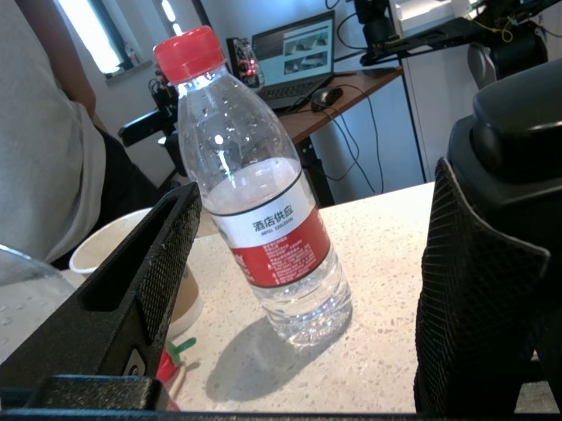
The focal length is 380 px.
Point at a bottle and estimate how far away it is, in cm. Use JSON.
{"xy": [238, 154], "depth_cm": 20.2}
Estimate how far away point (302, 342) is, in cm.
27.1
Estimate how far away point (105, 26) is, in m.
3.147
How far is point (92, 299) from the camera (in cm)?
8.3
